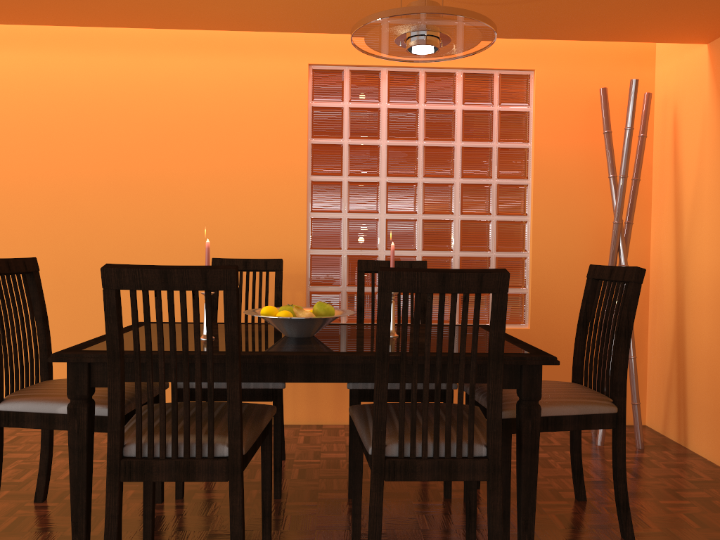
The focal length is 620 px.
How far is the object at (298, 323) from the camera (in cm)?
189.4
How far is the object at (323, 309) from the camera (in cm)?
189.9
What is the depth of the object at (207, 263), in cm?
179.8
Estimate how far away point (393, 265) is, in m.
1.883
